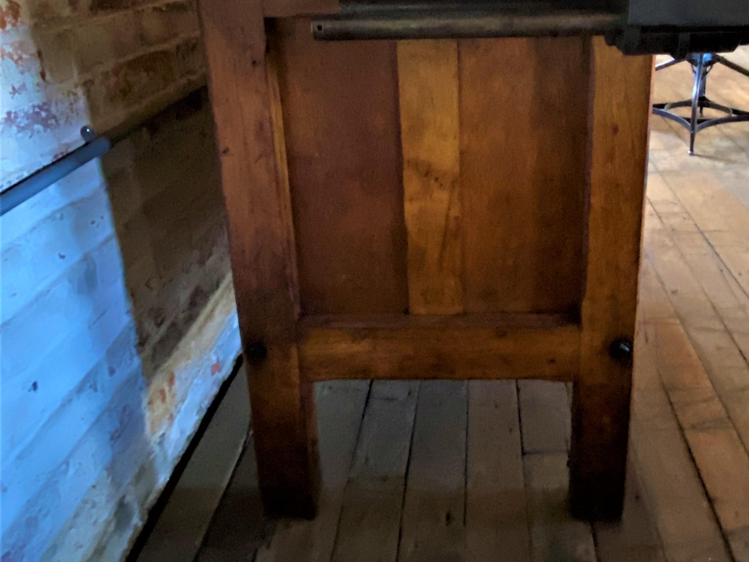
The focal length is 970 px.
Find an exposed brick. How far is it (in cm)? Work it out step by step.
Location: (90, 41)
Endpoints: (38, 46), (140, 35)
Size in the image = √((140 − 38)² + (46 − 35)²) = 103 px
Physical size ≈ 12.1 cm
Depth = focal length × physical size / size in the image = 970 × 12.1 / 103 = 114.0 cm
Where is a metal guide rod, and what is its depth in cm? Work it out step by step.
Location: (467, 18)
Endpoints: (311, 23), (623, 15)
Size in the image = √((623 − 311)² + (23 − 15)²) = 312 px
Physical size ≈ 30.2 cm
Depth = focal length × physical size / size in the image = 970 × 30.2 / 312 = 93.9 cm
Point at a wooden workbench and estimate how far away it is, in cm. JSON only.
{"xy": [419, 130], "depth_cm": 113.1}
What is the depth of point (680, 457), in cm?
136.9
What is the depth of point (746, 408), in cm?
147.1
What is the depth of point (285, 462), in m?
1.245
